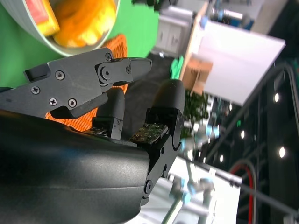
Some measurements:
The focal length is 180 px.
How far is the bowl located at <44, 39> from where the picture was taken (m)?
0.21 m

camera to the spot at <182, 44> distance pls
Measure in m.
2.27 m

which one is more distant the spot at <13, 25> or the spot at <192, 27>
the spot at <192, 27>

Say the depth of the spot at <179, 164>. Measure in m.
2.08 m

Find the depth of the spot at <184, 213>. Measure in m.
1.62 m

